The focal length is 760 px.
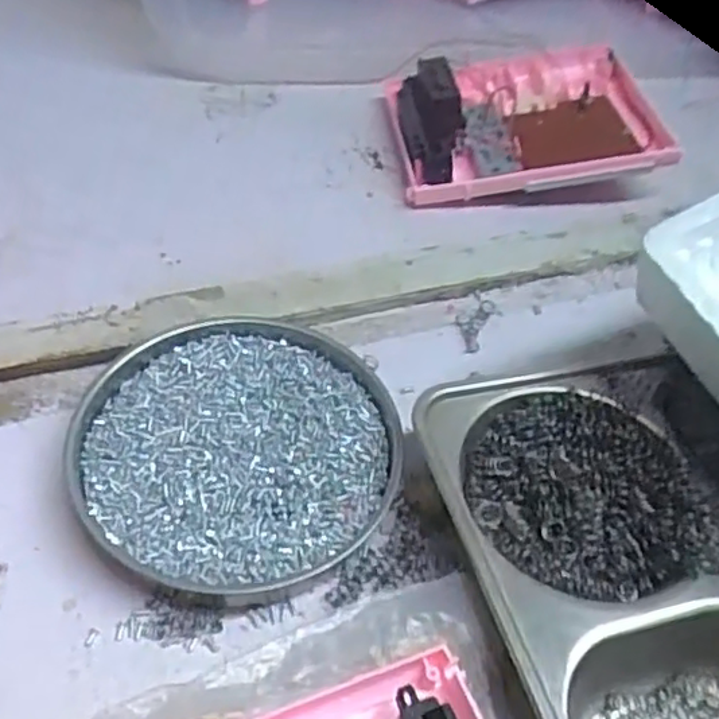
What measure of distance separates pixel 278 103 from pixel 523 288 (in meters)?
0.237

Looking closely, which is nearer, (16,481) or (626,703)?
(626,703)

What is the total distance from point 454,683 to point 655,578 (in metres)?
0.090

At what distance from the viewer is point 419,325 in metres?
0.410

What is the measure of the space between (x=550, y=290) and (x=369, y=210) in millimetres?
120

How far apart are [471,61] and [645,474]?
35.0 centimetres

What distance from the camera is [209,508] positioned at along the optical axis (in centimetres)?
31.8

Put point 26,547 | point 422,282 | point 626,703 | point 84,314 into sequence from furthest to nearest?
point 422,282 → point 84,314 → point 26,547 → point 626,703

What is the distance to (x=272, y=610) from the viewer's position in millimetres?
297

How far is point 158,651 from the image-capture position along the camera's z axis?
0.939ft

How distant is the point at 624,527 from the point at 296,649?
135 mm

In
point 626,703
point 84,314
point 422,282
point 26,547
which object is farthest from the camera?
point 422,282

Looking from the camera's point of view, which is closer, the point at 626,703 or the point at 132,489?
the point at 626,703

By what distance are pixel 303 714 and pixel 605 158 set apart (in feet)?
1.178

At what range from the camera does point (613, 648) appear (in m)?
0.266

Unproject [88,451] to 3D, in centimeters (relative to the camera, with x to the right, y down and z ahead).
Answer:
(-11.4, 3.9, 32.0)

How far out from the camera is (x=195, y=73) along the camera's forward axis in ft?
1.781

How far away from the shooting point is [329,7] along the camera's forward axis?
61.0 centimetres

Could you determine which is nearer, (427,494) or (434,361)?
(427,494)

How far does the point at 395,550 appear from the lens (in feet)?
1.045

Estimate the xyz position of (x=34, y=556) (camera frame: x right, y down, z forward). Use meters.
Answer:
(-0.131, 0.079, 0.306)

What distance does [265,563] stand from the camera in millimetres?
299

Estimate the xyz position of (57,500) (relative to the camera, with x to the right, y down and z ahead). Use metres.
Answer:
(-0.127, 0.059, 0.320)
